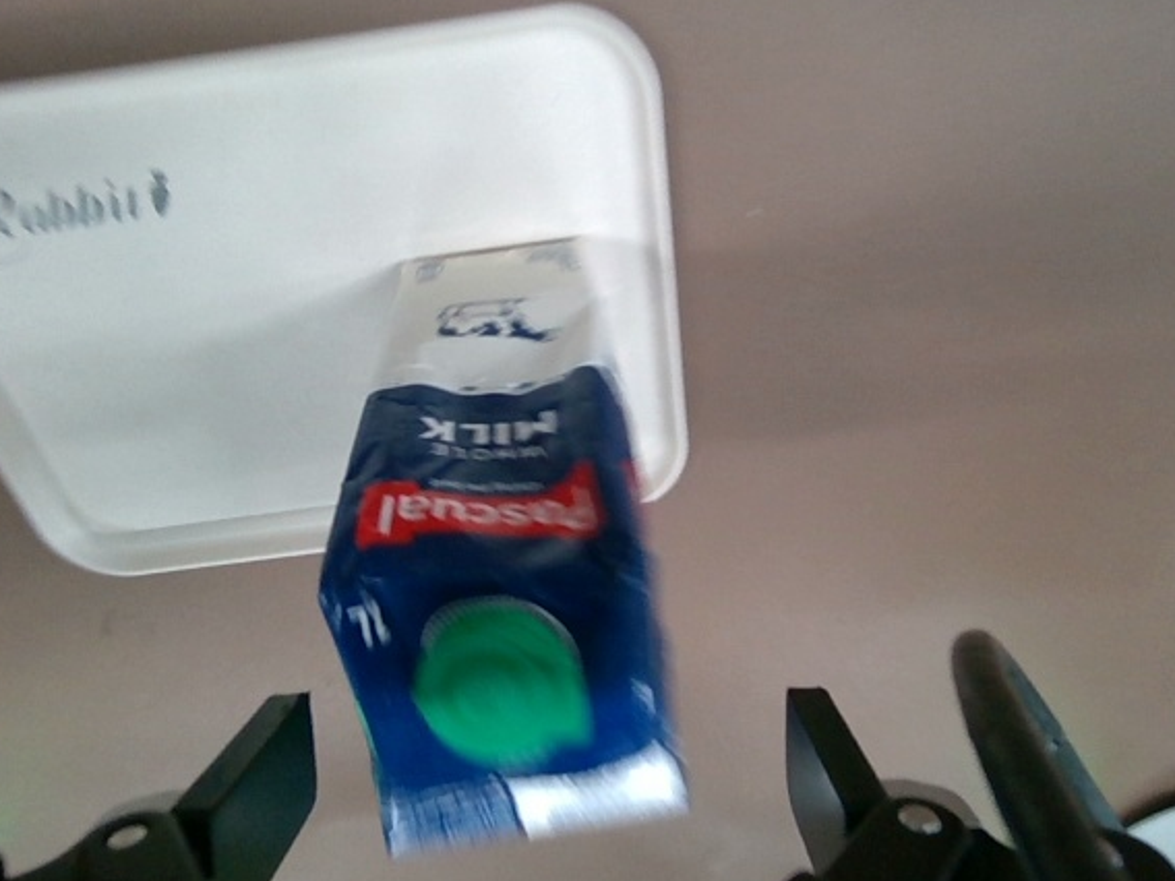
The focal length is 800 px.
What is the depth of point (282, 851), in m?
0.133
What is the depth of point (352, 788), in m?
0.515
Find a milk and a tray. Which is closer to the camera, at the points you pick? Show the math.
Milk: at (499, 604), depth ~ 16.2 cm
Tray: at (207, 367), depth ~ 35.0 cm
Comparison: 16.2 < 35.0
Answer: milk
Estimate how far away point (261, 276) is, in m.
0.329
